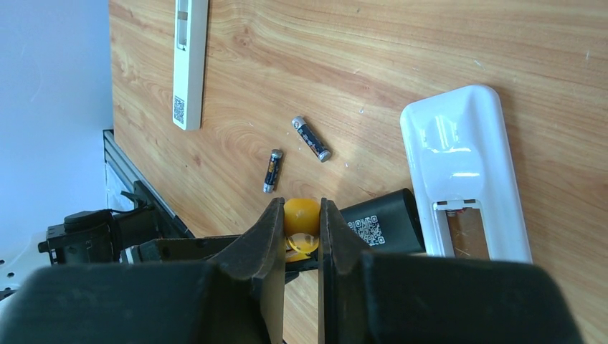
1. Depth estimate for pixel column 80, row 200, please. A rough figure will do.
Approx. 71 cm.
2. Pixel column 169, row 205 — depth? A rough figure will do.
Approx. 48 cm.
3. How far back from the lens is pixel column 63, row 193? A rough figure will do.
Approx. 68 cm.
4. Tell me how far into the scene pixel column 78, row 224 sits, measured from the camera. A rough figure will do.
Approx. 40 cm.
5. what depth is pixel column 590, row 117 at
A rough figure will do.
Approx. 13 cm.
